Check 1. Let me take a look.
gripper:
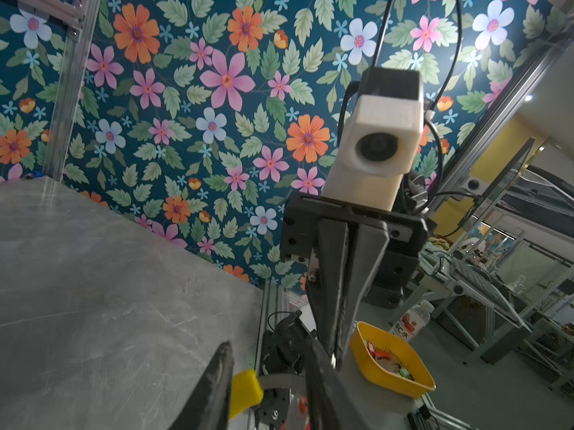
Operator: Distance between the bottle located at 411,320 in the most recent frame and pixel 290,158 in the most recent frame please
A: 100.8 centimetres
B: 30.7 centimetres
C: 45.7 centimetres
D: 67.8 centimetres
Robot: D
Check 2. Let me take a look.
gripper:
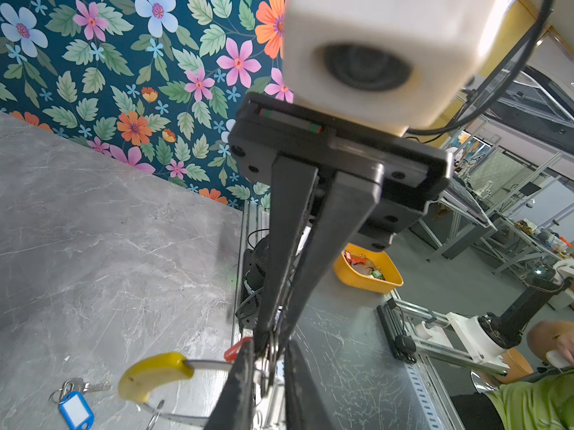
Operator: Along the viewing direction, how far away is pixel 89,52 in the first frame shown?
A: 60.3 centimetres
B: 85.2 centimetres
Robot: A
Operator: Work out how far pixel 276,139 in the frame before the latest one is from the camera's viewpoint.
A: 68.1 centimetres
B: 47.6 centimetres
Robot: A
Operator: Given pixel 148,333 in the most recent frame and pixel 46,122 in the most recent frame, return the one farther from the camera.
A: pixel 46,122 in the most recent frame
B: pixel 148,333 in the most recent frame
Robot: A
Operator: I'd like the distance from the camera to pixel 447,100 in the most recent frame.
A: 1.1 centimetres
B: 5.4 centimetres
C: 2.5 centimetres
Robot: B
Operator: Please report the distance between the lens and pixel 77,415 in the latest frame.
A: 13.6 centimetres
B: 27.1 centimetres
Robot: B
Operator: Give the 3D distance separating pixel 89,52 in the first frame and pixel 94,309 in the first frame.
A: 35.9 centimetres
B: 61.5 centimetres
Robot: B
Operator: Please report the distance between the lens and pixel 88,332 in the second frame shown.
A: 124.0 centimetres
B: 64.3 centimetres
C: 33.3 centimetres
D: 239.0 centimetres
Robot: C
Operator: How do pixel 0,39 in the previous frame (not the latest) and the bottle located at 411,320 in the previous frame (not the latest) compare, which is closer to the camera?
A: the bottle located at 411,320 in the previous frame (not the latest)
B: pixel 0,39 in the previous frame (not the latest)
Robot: B
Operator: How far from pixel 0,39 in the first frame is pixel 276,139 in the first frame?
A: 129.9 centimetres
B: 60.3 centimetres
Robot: B
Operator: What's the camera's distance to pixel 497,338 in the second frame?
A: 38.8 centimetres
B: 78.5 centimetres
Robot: B
